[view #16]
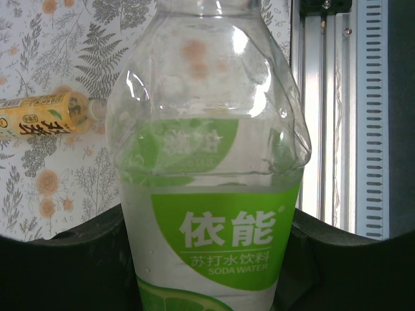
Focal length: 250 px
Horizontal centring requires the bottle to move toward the right.
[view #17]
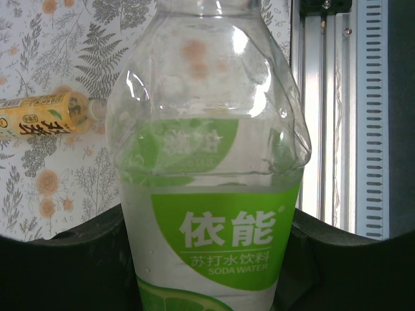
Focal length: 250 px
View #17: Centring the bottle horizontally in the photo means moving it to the right.
